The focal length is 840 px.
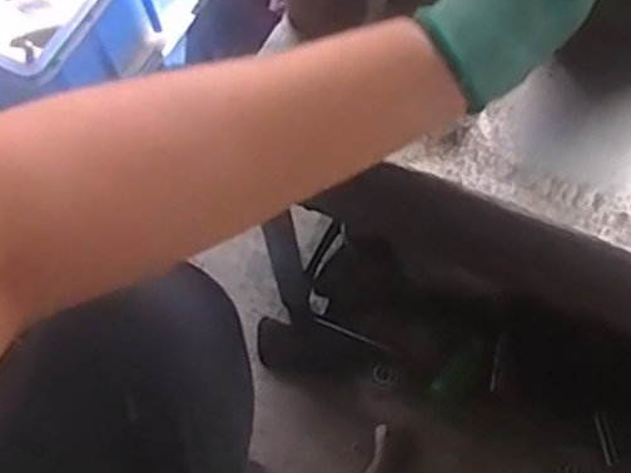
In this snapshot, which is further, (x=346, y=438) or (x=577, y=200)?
(x=346, y=438)

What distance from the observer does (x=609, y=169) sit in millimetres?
632

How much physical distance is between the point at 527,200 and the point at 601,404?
15.41 inches

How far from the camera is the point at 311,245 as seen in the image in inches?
43.67

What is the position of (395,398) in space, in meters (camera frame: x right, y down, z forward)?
(0.095, 0.194, 0.988)

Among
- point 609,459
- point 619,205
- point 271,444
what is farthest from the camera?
point 271,444

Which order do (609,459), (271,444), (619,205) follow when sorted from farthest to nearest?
(271,444), (609,459), (619,205)

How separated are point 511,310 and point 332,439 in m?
0.264

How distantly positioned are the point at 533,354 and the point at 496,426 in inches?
3.72

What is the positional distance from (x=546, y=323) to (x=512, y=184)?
0.368m

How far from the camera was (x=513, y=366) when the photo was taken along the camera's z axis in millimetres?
960

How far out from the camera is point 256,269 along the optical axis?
43.84 inches

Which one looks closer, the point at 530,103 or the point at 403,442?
the point at 530,103

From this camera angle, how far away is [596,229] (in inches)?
24.09

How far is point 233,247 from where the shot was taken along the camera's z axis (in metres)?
1.133

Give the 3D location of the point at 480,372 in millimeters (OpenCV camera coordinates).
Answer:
(195, 161, 970)

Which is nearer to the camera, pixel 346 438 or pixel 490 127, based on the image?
pixel 490 127

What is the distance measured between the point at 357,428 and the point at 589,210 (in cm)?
47.2

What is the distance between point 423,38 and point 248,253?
0.740 meters

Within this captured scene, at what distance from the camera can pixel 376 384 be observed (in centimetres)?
100.4

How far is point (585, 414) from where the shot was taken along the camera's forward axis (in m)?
0.916

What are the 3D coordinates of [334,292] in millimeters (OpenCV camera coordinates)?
(25, 70, 1050)

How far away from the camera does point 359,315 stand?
1047 millimetres
